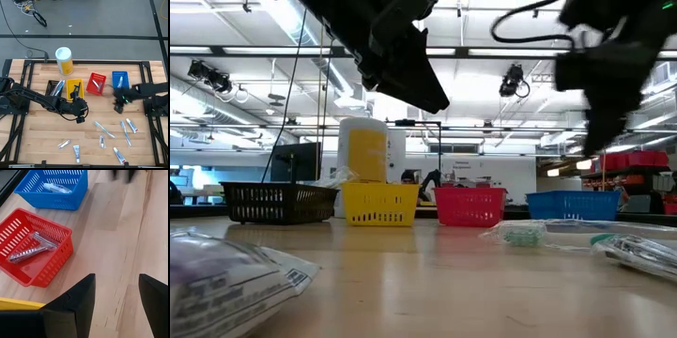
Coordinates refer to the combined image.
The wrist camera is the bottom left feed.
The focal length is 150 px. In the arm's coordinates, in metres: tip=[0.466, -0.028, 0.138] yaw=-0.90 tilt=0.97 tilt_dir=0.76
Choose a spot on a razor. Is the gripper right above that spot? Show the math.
Razor: pixel (30, 250)
Spot straight below the gripper: (124, 322)
Gap right in the picture ≈ -0.179 m
Gap up in the picture ≈ 0.138 m
Picture right, in the arm's axes = (cos(yaw), sin(yaw)) = (cos(-0.90), sin(-0.90)) = (0.622, -0.783)
Picture up, in the arm's axes = (-sin(yaw), cos(yaw)) = (0.783, 0.622)
Move = gap right × picture right + gap up × picture up = -0.179 × (0.622, -0.783) + 0.138 × (0.783, 0.622) = (-0.003, 0.226) m
New position = tip + move = (0.466, -0.028) + (-0.003, 0.226) = (0.463, 0.198) m
Distance to move = √((-0.003)² + 0.226²) = 0.226 m
Lined up (within 0.02 m)? 0.226 ≥ 0.02, so no
